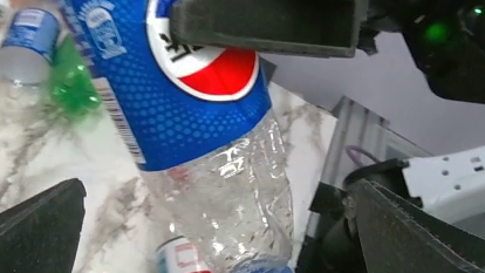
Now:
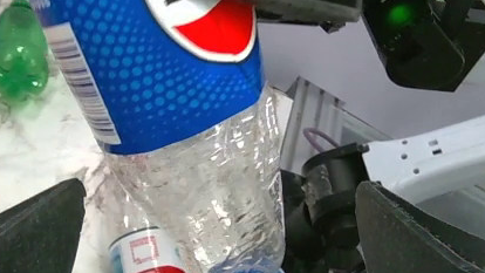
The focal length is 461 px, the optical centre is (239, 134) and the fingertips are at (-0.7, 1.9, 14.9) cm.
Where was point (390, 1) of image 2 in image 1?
[425, 21]
